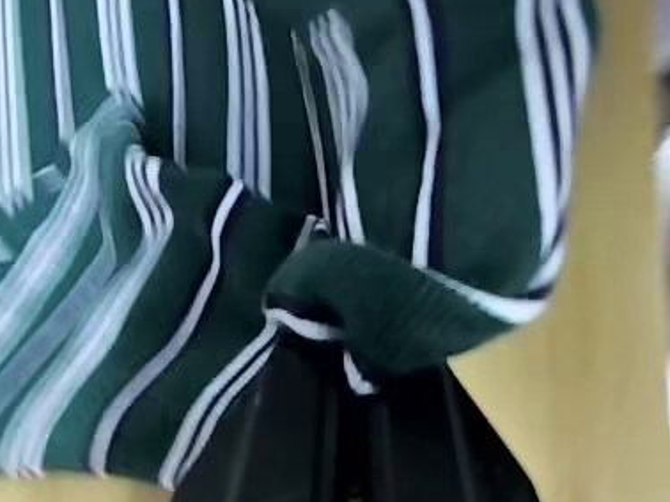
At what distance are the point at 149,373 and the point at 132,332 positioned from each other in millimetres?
11

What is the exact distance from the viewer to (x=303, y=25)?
135 mm

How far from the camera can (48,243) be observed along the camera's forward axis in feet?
0.457

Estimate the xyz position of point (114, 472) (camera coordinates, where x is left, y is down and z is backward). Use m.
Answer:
(0.050, 0.051, -0.121)

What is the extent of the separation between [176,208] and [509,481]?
9.8cm

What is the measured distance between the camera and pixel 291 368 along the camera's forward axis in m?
0.067

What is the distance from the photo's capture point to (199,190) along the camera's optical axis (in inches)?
5.17

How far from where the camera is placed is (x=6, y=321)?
137 mm

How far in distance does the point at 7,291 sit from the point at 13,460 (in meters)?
0.042

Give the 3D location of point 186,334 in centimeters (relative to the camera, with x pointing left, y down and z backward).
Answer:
(3.4, 1.9, -12.3)

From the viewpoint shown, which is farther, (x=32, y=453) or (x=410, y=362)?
(x=32, y=453)

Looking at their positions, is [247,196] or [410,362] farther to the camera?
[247,196]

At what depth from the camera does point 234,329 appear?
0.121 m

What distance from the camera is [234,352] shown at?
0.120 metres

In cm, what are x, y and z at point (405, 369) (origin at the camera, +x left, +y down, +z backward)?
(-0.9, 1.5, -6.6)

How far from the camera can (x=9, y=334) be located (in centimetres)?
13.6

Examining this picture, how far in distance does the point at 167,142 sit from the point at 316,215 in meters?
0.047

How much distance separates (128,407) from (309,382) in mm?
75

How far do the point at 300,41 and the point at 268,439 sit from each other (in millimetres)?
104

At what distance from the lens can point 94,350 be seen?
12.8cm
